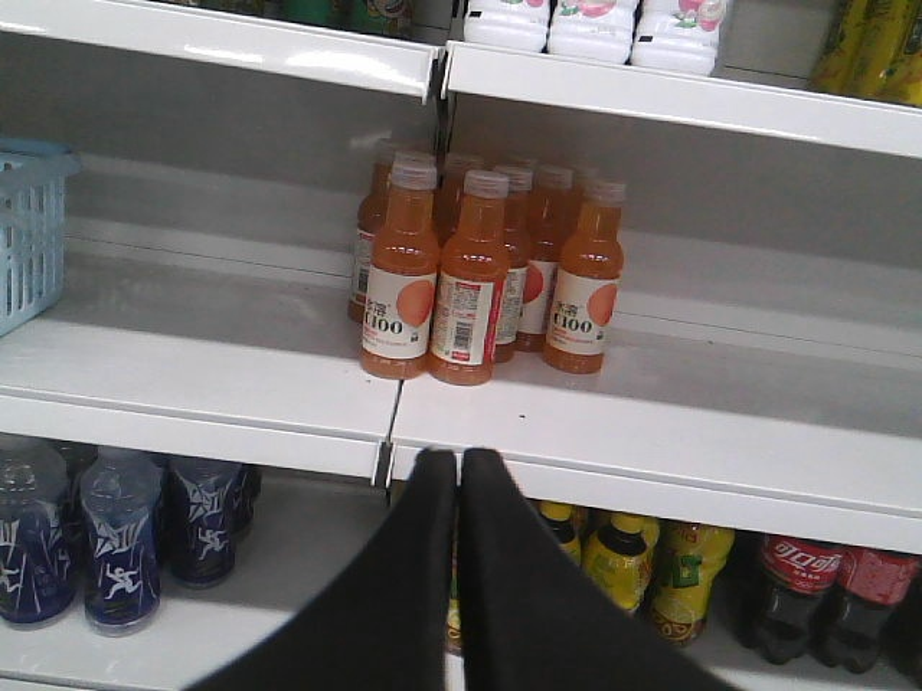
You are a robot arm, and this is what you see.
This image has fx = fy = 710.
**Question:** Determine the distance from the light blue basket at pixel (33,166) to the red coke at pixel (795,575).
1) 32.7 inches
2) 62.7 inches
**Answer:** 1)

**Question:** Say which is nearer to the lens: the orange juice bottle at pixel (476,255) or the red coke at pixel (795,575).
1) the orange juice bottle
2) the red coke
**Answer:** 1)

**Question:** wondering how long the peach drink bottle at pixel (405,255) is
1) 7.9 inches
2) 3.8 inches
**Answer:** 1)

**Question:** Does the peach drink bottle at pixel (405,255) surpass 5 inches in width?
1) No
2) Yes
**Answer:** 1)

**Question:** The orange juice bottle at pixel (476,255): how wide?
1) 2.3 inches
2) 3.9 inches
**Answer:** 1)

